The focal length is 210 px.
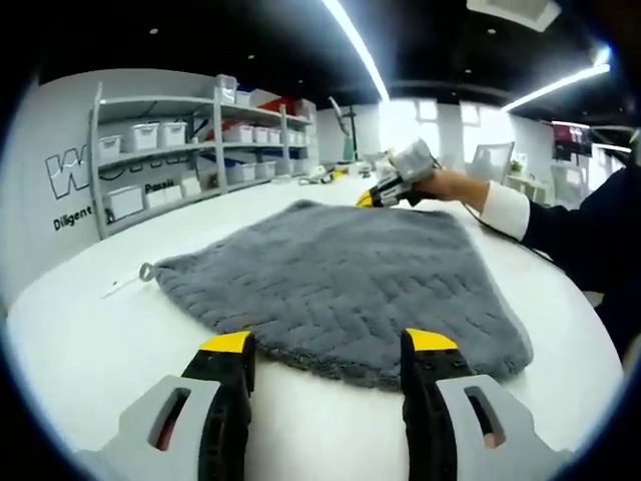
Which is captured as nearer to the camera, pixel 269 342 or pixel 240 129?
pixel 269 342

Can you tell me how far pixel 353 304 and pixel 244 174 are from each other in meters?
3.047

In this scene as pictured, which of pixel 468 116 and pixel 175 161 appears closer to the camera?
pixel 175 161

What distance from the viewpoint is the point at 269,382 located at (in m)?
0.099

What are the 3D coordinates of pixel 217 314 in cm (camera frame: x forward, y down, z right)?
(14.7, 5.9, -8.5)

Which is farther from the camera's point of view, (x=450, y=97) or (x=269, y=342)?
(x=450, y=97)

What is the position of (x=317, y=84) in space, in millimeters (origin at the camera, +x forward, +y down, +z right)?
(3895, -3498, -144)

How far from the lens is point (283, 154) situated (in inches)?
131.85

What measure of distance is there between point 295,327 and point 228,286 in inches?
3.34

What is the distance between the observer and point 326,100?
485.8cm

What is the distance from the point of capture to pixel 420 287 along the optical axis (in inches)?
6.36

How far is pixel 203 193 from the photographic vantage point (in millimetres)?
2104

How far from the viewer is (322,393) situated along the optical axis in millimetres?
92

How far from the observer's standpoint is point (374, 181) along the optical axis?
39.89 inches

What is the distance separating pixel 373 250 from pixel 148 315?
0.248 metres

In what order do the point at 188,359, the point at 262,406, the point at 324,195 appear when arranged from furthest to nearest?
the point at 324,195 > the point at 188,359 > the point at 262,406

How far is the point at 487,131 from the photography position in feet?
13.293

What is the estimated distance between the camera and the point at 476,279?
158 mm

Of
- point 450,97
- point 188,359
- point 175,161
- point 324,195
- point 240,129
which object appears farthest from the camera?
point 450,97

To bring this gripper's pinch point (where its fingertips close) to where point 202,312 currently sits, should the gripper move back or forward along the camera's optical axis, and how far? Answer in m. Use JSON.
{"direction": "forward", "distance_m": 0.023}

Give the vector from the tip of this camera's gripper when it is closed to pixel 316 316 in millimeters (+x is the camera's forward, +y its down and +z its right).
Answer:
(21, 4, -3)

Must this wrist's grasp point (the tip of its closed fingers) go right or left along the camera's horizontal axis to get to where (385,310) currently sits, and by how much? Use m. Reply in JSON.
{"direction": "right", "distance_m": 0.047}

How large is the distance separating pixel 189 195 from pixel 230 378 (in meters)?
2.557

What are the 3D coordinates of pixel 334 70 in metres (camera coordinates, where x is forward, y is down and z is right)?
(3.230, -3.328, 0.191)

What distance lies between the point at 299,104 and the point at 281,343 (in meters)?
5.350

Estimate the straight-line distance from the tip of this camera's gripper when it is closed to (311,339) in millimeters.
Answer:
14

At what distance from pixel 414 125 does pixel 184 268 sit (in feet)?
20.246
